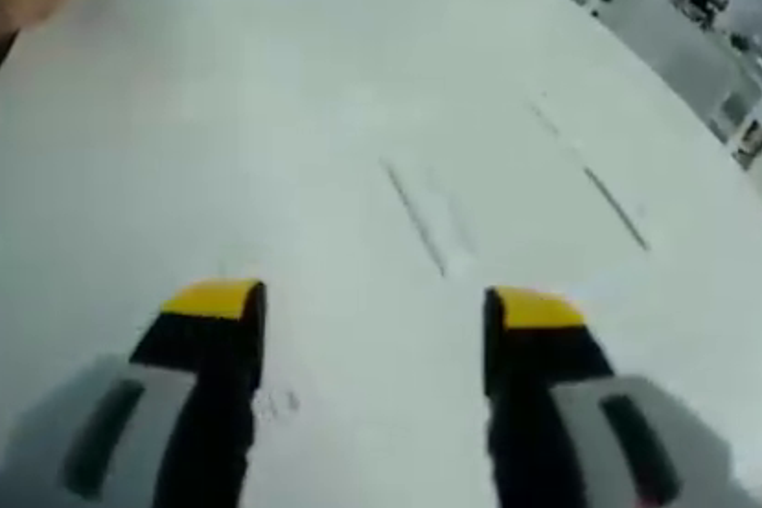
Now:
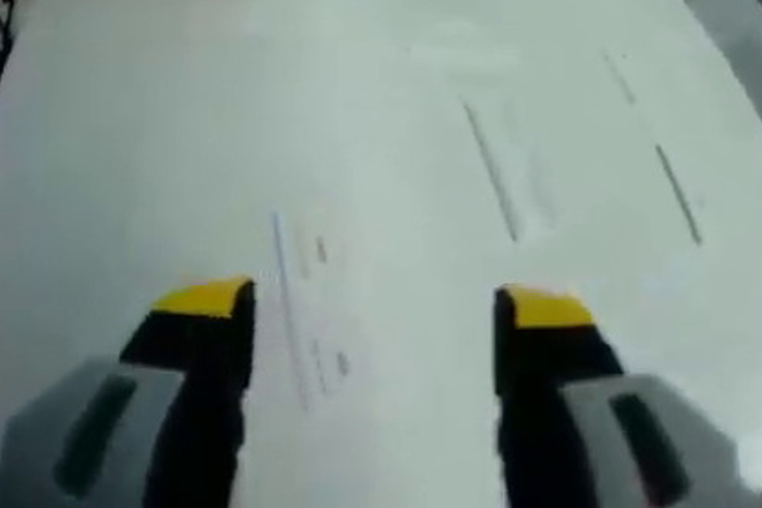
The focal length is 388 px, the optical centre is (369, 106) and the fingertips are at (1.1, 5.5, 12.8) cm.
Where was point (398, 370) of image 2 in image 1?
[348, 402]
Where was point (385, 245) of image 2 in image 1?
[320, 292]
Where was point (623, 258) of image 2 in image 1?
[562, 276]
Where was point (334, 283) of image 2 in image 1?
[276, 328]
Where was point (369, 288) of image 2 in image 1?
[309, 330]
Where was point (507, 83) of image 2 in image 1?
[426, 137]
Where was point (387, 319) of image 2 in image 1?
[330, 357]
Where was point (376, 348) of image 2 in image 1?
[322, 385]
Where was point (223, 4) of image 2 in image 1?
[157, 89]
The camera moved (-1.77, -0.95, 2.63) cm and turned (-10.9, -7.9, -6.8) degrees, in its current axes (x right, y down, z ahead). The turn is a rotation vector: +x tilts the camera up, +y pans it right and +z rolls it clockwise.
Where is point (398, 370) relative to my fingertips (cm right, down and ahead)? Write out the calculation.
In image 1: (348, 402)
Lens distortion: too large to triangulate
Depth by eye ~ 15.7 cm
Right of the camera ~ 1.4 cm
Down from the camera ~ 12.9 cm
From the fingertips = (right, down, depth) - fingertips = (1.4, 12.9, 15.7) - (1.1, 5.5, 12.8) = (0.3, 7.4, 2.9) cm
Between the fingers? no
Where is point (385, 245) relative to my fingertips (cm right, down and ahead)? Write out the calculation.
In image 1: (320, 292)
Lens distortion: too large to triangulate
Depth by eye ~ 19.4 cm
Right of the camera ~ 0.9 cm
Down from the camera ~ 7.3 cm
From the fingertips = (right, down, depth) - fingertips = (0.9, 7.3, 19.4) - (1.1, 5.5, 12.8) = (-0.2, 1.8, 6.6) cm
Between the fingers? no
